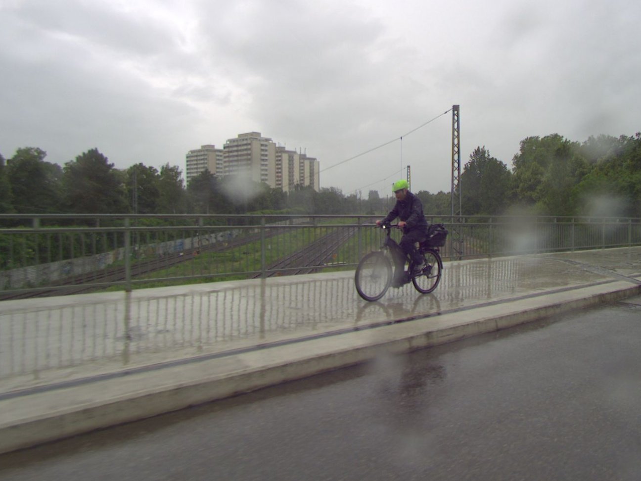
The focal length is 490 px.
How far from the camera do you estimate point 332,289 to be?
821 centimetres

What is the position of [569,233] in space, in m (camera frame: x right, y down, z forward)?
(8.57, -0.21, 16.12)

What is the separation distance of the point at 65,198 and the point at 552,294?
83.3 meters

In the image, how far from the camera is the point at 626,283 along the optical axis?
8.93 meters

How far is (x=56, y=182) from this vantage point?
81.0 meters

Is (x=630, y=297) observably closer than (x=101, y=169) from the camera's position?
Yes

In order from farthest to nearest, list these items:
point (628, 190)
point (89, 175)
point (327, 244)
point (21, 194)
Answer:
point (89, 175)
point (21, 194)
point (628, 190)
point (327, 244)

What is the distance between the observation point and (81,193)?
7888 centimetres

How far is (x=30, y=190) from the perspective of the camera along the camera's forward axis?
3060 inches

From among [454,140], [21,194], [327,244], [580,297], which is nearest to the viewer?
[580,297]

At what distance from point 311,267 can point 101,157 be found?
78.4 meters

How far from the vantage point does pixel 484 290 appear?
8154 millimetres

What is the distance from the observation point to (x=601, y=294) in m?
8.03

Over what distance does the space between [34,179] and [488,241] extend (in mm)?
81706

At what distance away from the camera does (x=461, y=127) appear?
1099 inches

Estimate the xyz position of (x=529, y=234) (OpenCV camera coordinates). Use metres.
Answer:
(6.56, -0.17, 14.81)

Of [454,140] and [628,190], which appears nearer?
[454,140]

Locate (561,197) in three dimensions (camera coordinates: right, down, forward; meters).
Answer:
(33.54, -5.71, 64.97)

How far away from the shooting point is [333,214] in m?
10.4

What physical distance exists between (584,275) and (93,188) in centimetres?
8157

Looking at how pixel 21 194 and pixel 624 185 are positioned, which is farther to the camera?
pixel 21 194

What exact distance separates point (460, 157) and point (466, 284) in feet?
68.0

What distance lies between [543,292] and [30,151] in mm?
87416
